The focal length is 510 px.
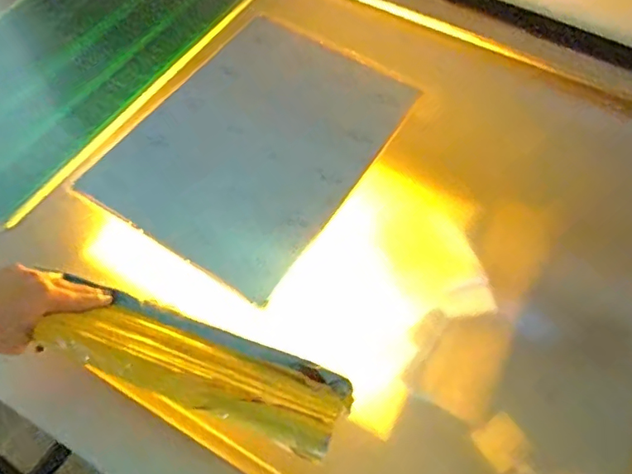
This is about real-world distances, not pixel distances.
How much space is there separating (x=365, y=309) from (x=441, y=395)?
0.589ft

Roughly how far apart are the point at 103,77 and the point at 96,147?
148 millimetres

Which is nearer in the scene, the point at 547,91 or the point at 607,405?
the point at 607,405

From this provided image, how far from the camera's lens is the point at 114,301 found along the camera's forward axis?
0.597 metres

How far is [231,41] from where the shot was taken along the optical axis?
2.833ft

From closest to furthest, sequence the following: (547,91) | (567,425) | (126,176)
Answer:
(126,176)
(567,425)
(547,91)

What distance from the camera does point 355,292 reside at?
0.874 metres

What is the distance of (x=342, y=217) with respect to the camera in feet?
2.813

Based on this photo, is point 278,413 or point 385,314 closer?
point 278,413

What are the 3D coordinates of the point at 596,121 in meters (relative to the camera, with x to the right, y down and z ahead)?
(0.485, -0.200, 0.900)

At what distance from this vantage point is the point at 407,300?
879 millimetres

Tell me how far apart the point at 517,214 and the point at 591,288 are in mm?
185

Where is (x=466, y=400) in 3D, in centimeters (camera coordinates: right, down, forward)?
(23.7, 25.6, 82.1)

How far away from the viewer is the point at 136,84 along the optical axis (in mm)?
840

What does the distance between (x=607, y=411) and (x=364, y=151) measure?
53.9 centimetres

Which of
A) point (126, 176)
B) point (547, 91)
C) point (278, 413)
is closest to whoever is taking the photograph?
point (278, 413)

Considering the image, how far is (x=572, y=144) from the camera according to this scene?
3.046ft

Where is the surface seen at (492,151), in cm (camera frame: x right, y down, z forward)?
(34.3, -16.7, 100.7)

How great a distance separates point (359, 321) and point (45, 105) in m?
0.606

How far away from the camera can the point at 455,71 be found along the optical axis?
3.262 feet

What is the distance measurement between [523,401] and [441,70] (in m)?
0.623

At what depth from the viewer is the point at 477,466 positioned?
2.561ft

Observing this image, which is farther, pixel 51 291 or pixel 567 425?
pixel 567 425
